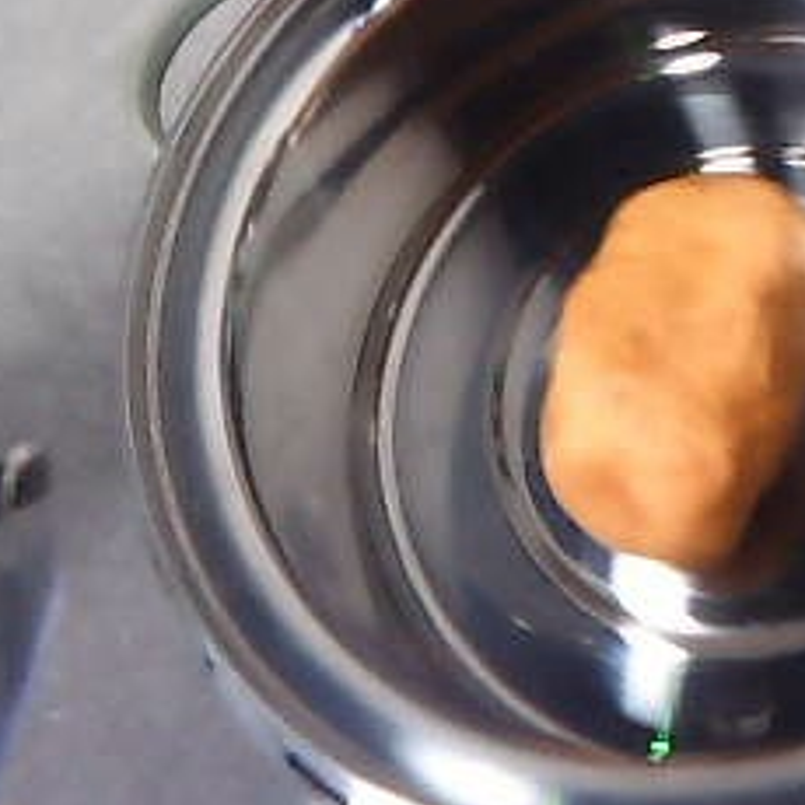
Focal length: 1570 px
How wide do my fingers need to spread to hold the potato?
6 centimetres
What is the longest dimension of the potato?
9 centimetres
